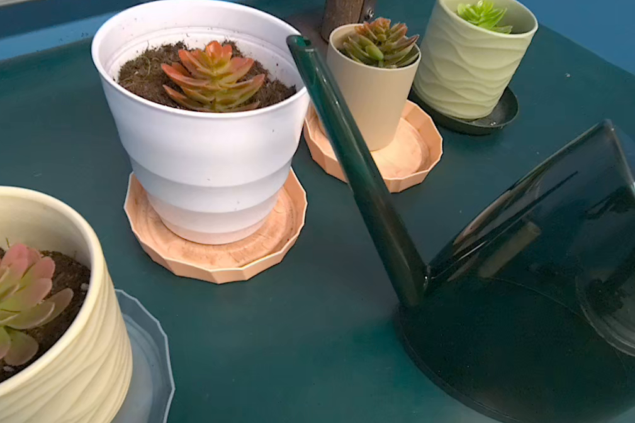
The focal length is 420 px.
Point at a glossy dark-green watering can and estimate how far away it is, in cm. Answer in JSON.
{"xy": [574, 305], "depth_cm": 19.6}
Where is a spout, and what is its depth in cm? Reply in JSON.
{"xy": [390, 237], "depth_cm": 23.5}
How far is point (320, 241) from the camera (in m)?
0.34
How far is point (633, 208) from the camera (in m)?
0.17
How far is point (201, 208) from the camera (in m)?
0.27
